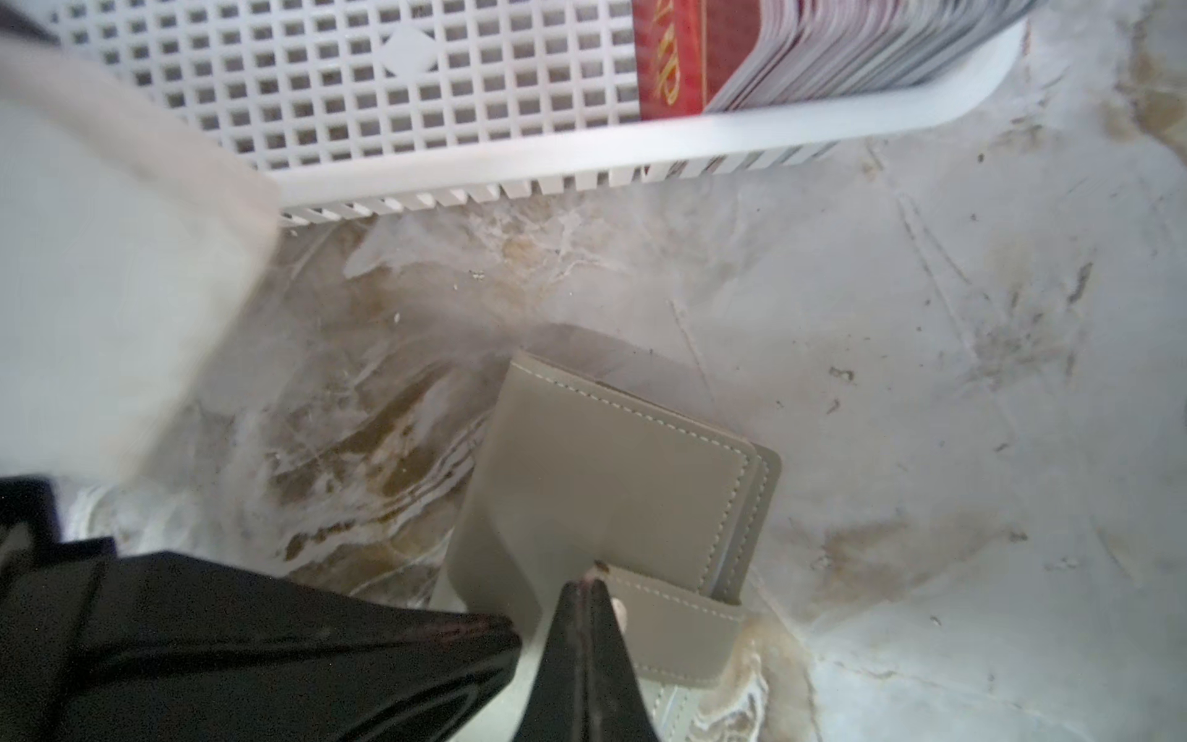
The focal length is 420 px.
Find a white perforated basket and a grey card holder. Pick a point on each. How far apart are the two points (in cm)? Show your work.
White perforated basket: at (517, 117), depth ~ 12.3 cm
Grey card holder: at (608, 483), depth ~ 11.0 cm
Difference across the image ~ 10.1 cm
Depth difference = 12.3 - 11.0 = 1.3 cm
Straight-line distance = sqrt(difference across the image**2 + depth difference**2) = sqrt(10.1**2 + 1.3**2) = 10.2 cm
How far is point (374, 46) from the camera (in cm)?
12.2
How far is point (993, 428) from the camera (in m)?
0.122
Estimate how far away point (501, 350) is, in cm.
12.7
